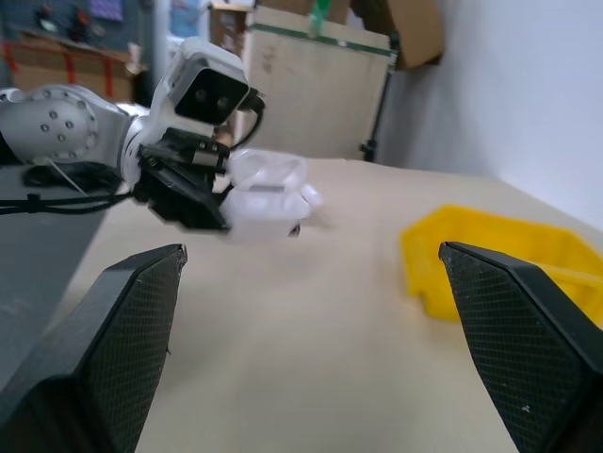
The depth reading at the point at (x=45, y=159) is 277 mm.
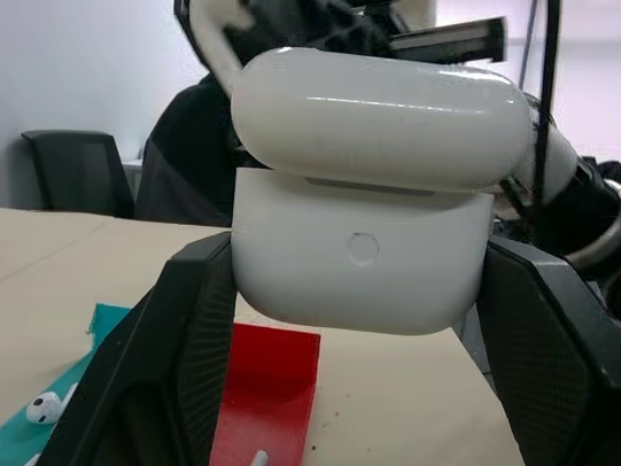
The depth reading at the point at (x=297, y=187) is 85 mm.
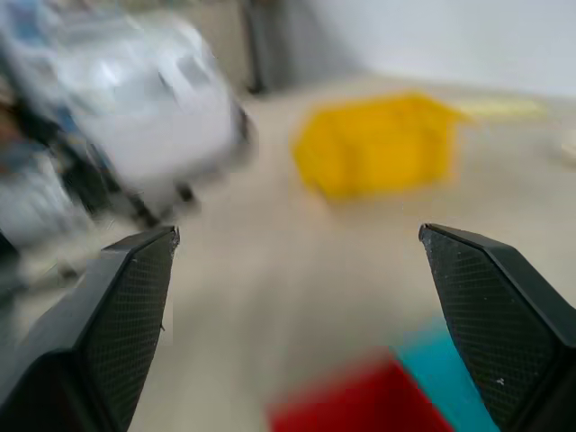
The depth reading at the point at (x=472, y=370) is 77 mm.
